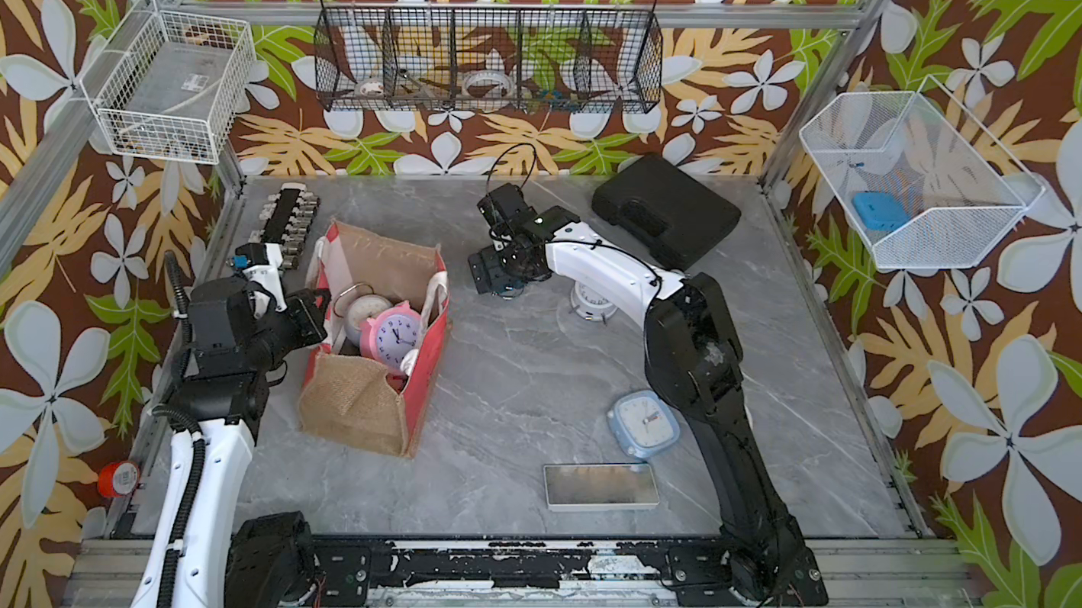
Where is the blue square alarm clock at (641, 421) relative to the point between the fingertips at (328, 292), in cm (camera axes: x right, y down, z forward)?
46.3, 20.5, 6.4
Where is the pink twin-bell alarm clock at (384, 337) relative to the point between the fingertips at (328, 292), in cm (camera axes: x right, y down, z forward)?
7.1, 7.4, 5.6
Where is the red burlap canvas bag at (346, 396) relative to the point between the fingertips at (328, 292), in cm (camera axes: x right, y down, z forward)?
3.3, 13.8, -3.4
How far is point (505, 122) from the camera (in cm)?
114.0
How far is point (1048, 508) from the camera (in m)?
0.64
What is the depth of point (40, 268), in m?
0.70
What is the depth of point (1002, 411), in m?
0.70
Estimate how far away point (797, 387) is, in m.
0.94
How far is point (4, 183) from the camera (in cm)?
64.5
